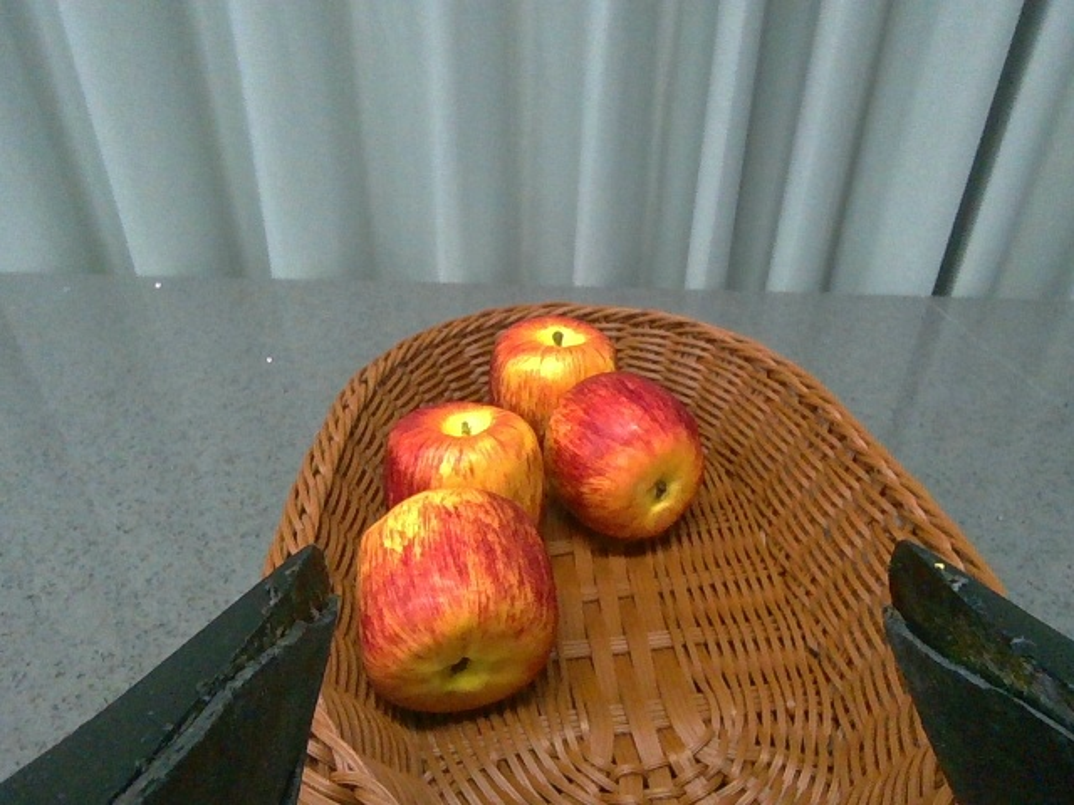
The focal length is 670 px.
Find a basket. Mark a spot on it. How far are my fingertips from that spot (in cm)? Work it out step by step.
Where the fingertips would meet: at (594, 553), depth ≈ 10.2 cm
Basket: at (722, 671), depth ≈ 25.0 cm
Forward = object depth - fingertip depth = 25.0 - 10.2 = 14.8 cm
Right of the fingertips ≈ 6.1 cm
Down from the fingertips ≈ 7.6 cm
Straight-line distance = sqrt(forward^2 + right^2 + down^2) = sqrt(14.8^2 + 6.1^2 + 7.6^2) = 17.7 cm
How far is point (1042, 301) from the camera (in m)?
0.64
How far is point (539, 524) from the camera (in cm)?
29.0
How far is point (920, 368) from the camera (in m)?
0.51
